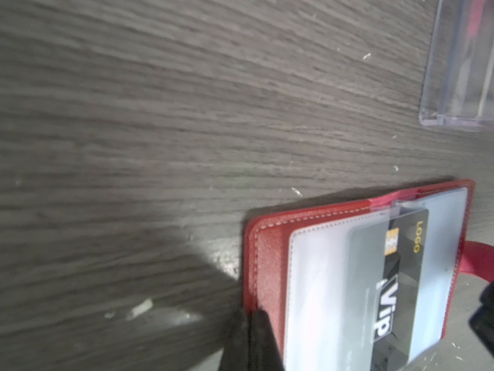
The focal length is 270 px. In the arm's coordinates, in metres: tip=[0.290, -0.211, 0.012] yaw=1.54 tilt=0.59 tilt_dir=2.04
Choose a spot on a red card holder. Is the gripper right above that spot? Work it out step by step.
Red card holder: pixel (271, 271)
Where the gripper would land: (236, 325)
Error right in the picture ≈ 0.011 m
Error up in the picture ≈ 0.019 m
Picture right, in the arm's axes = (cos(yaw), sin(yaw)) = (cos(1.54), sin(1.54)) = (0.031, 1.000)
Picture up, in the arm's axes = (-sin(yaw), cos(yaw)) = (-1.000, 0.031)
Move = error right × picture right + error up × picture up = 0.011 × (0.031, 1.000) + 0.019 × (-1.000, 0.031) = (-0.019, 0.012) m
Goal = tip + move = (0.290, -0.211) + (-0.019, 0.012) = (0.271, -0.199) m
Length of the move = √((-0.019)² + 0.012²) = 0.022 m
Lined up (within 0.02 m)? 0.022 ≥ 0.02, so no
